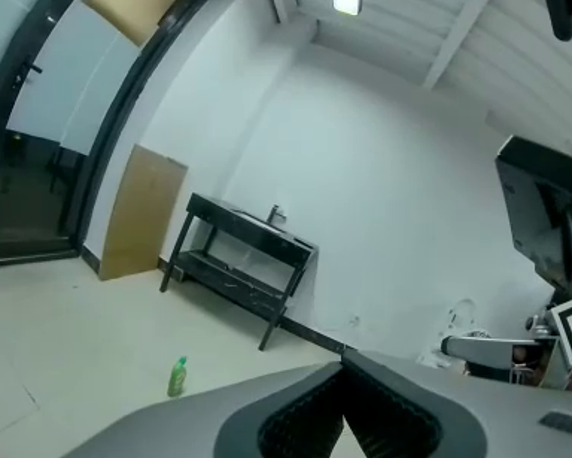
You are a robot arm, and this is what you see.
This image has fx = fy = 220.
<question>Which object has the greater depth, the bottle seen at [179, 379] or the spot at pixel [245, 340]? Answer in JSON.</question>
<answer>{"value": "spot at pixel [245, 340]"}</answer>
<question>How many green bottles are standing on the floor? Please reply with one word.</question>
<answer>One</answer>
<question>The spot at pixel [466, 94] is less than 1 m from camera, true? Answer in JSON.</question>
<answer>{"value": false}</answer>
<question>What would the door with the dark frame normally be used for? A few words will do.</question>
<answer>Entering and leaving the room</answer>
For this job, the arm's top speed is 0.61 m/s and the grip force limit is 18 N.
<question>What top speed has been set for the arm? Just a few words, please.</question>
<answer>0.61 m/s</answer>
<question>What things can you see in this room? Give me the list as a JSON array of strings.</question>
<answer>["green bottle", "black stand with a lower shelf and a faucet", "brown board", "glass door with a dark frame", "ceiling light", "white wall", "pale tiled floor"]</answer>
